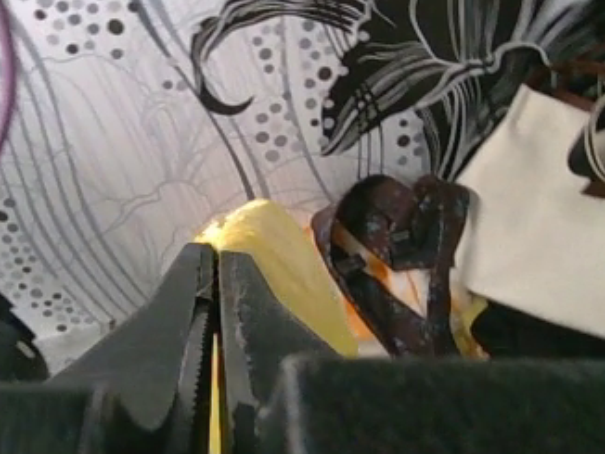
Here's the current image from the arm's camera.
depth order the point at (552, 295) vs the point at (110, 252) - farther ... the point at (110, 252)
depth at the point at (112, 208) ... 30.7 inches
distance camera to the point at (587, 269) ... 25.9 inches
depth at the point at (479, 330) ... 28.6 inches
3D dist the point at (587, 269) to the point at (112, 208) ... 18.6 inches
